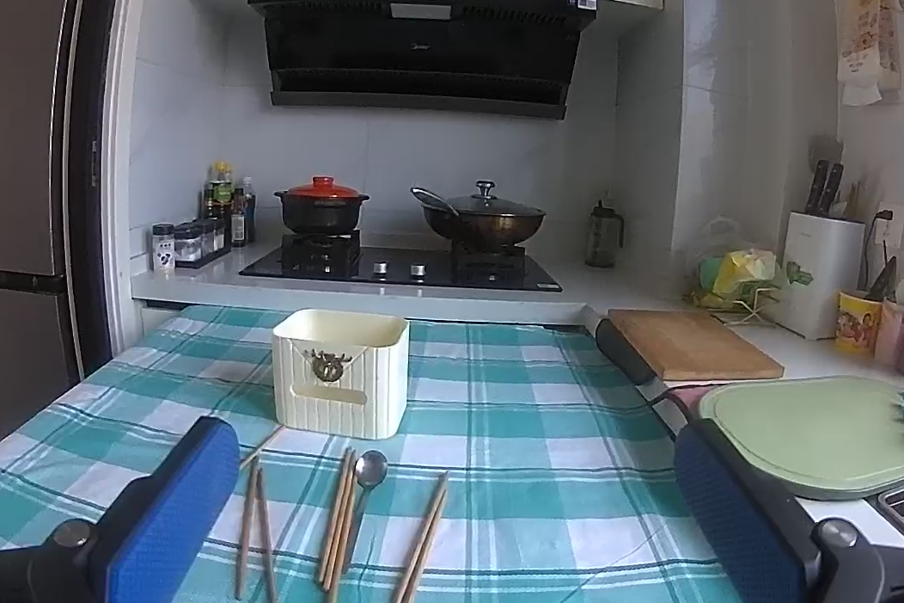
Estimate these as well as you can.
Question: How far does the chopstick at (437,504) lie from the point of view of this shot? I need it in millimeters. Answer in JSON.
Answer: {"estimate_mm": 506}

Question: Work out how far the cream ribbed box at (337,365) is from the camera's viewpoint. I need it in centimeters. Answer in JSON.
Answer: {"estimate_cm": 61.2}

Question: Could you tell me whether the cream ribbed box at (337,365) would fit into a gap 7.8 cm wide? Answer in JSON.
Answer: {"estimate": false}

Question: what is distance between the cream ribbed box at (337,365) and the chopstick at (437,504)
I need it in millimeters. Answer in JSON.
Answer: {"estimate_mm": 206}

